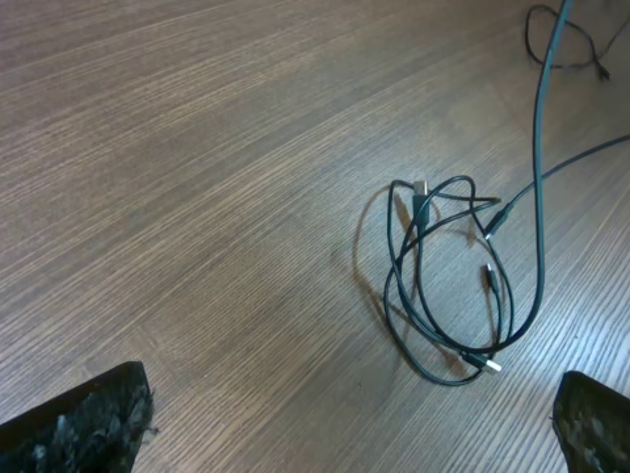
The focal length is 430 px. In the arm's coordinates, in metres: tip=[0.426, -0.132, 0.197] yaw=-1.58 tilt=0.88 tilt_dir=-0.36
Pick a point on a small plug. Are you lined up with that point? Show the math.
Small plug: pixel (475, 359)
Spot straight below the gripper: (227, 389)
Gap right in the image: about 0.206 m
Gap up in the image: about 0.029 m
Image right, in the arm's axes = (cos(yaw), sin(yaw)) = (cos(-1.58), sin(-1.58)) = (-0.009, -1.000)
Image up, in the arm's axes = (-sin(yaw), cos(yaw)) = (1.000, -0.009)
Move = gap right * image right + gap up * image up = 0.206 * (-0.009, -1.000) + 0.029 * (1.000, -0.009) = (0.027, -0.206) m
New position = tip + move = (0.426, -0.132) + (0.027, -0.206) = (0.453, -0.338) m
Distance to move = sqrt(0.027^2 + (-0.206)^2) = 0.208 m
Lined up (within 0.02 m)? 0.208 >= 0.02, so no
